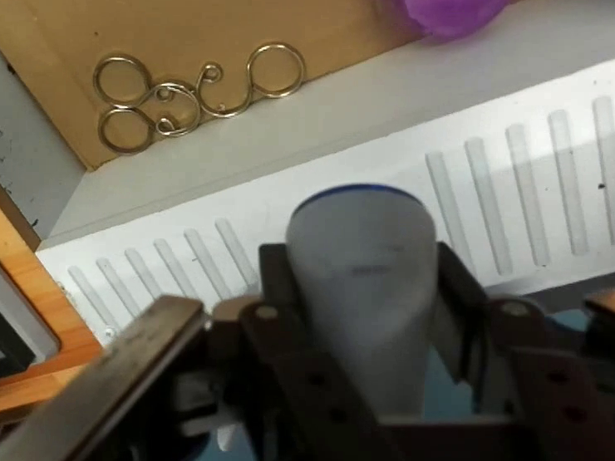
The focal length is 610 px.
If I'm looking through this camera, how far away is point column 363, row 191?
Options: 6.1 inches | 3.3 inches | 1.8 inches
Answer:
6.1 inches
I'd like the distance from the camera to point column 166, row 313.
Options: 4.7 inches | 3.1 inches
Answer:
4.7 inches
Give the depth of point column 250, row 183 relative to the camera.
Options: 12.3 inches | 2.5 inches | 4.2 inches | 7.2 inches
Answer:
12.3 inches
